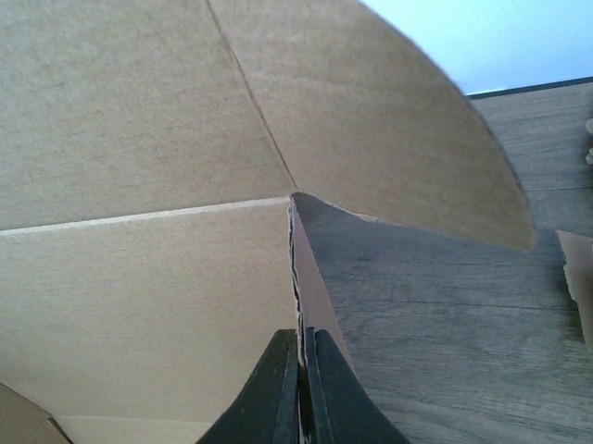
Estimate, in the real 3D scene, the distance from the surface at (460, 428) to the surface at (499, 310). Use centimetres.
9.6
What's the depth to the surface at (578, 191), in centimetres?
33.1
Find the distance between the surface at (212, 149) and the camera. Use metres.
0.088
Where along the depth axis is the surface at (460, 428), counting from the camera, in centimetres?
24.3
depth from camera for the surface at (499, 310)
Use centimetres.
28.4
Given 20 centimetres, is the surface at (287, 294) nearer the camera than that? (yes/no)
yes
